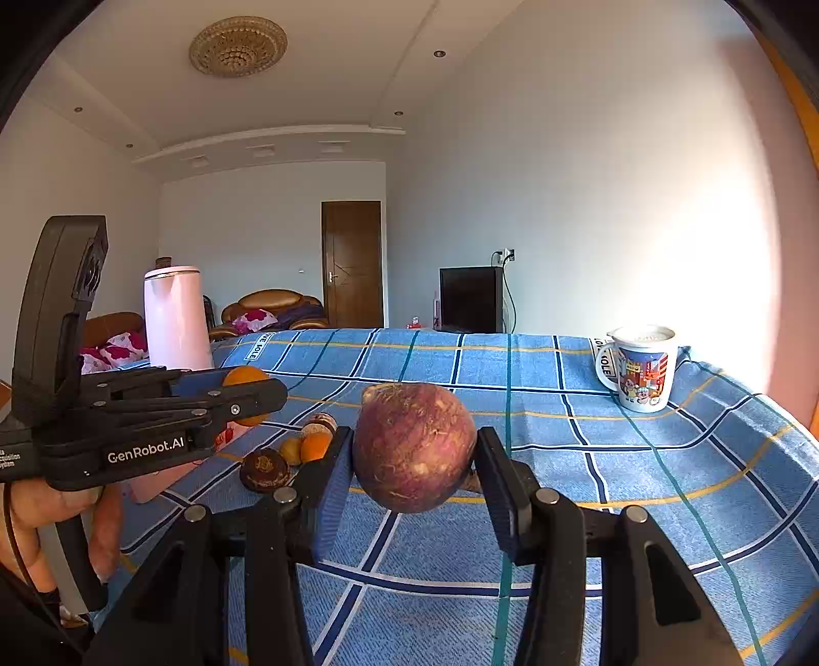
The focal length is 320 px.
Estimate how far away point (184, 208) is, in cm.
331.5
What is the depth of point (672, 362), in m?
0.29
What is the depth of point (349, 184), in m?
4.12
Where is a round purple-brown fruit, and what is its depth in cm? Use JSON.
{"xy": [413, 447], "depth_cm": 9.5}
